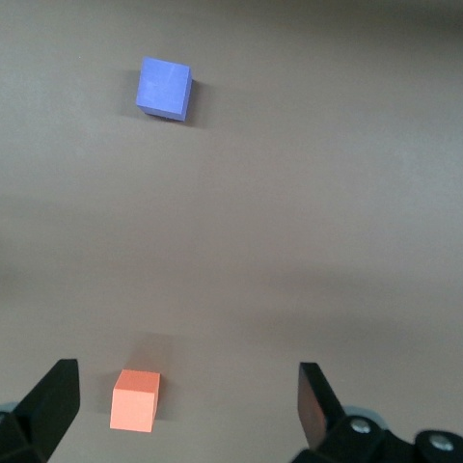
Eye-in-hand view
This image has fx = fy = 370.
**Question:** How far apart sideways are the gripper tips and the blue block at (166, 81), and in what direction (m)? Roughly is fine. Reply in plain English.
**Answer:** Compared with the fingertips, the blue block at (166, 81) sits off to the side by 0.05 m to the left.

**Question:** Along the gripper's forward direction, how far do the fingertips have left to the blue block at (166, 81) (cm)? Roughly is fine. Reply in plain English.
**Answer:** Counting only the direction the gripper points, the blue block at (166, 81) is ahead of the jaw tips by 33 cm.

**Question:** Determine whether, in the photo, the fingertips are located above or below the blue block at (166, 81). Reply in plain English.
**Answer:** The fingertips appear below the blue block at (166, 81) in the photo.

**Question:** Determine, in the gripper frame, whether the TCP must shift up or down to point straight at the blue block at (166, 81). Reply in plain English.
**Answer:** In gripper coordinates, the vertical direction toward the blue block at (166, 81) is up.

